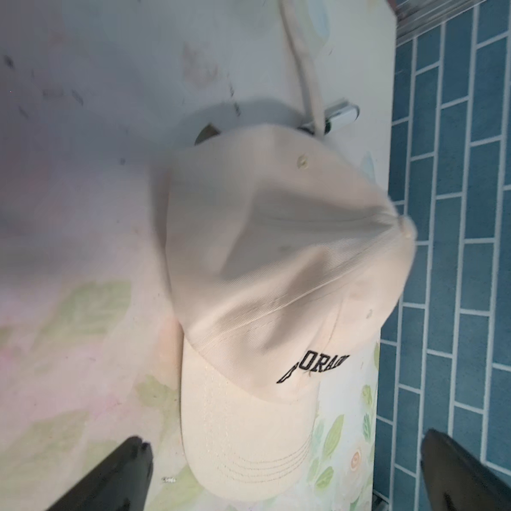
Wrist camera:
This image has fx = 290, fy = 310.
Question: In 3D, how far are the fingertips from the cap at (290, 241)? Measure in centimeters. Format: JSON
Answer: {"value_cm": 9.7}

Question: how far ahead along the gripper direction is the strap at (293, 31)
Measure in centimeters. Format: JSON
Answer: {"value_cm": 25.6}

